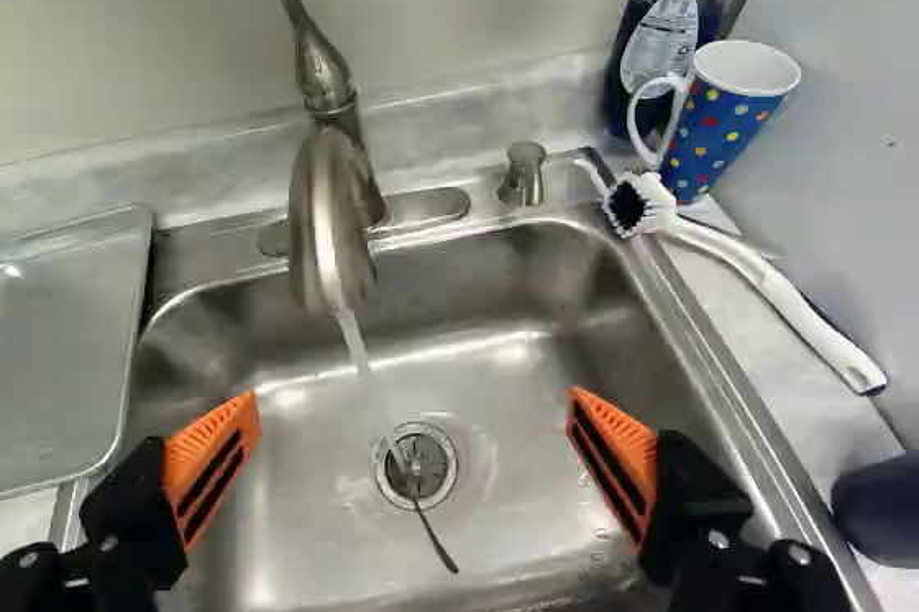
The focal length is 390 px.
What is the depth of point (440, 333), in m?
0.590
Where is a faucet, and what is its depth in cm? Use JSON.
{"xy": [333, 192], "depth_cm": 22.6}
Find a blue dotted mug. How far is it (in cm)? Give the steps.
Location: (739, 82)
Edges: (670, 73), (749, 142)
Size in pixels = √((749 − 670)² + (142 − 73)²) = 105 px
Actual size ≈ 10.0 cm
Depth = focal length × actual size / size in pixels = 390 × 10.0 / 105 = 37.1 cm
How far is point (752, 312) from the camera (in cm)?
37.7
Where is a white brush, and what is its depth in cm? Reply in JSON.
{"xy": [640, 205], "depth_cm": 39.7}
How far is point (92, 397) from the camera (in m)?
0.383
